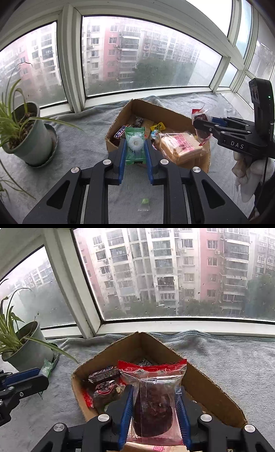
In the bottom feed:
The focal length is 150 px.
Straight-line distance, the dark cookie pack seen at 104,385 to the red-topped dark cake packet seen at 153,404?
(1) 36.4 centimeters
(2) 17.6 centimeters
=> (2) 17.6 centimeters
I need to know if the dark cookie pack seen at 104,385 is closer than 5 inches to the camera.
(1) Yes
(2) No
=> (2) No
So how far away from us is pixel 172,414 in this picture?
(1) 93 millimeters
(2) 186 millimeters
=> (1) 93 millimeters
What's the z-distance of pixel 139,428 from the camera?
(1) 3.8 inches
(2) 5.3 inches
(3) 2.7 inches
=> (1) 3.8 inches
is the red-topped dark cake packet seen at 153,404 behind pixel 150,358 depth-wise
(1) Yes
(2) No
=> (2) No
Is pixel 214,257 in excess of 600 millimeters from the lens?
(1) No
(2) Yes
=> (1) No
